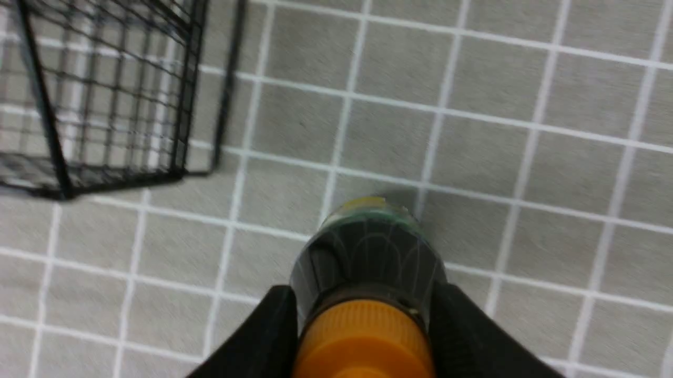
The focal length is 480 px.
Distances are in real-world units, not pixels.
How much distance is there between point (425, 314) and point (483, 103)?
0.168 m

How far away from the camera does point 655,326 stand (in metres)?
0.256

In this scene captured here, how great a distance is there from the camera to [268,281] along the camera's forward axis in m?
0.264

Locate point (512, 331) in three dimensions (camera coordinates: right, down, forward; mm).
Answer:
(90, 73, 260)

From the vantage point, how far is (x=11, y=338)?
0.273 meters

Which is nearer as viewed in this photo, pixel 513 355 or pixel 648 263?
pixel 513 355

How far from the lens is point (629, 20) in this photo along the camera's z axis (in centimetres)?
24.5

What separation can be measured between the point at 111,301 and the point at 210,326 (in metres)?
0.058

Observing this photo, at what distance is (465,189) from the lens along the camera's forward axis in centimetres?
25.6

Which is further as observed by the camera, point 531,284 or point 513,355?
point 531,284

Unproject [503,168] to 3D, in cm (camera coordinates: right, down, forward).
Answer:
(8.4, -1.5, 25.4)

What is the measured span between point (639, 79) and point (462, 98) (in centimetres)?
9.0

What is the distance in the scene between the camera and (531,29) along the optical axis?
0.248m

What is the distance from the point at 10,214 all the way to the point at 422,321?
10.30 inches

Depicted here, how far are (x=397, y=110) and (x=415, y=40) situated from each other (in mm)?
38

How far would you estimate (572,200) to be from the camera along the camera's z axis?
0.831ft

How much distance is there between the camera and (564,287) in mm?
257

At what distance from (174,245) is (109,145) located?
6.6 cm

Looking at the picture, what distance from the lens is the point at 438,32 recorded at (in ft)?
0.822

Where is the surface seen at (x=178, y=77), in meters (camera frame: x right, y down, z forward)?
(-0.086, -0.061, 0.244)

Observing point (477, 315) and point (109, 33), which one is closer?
point (477, 315)
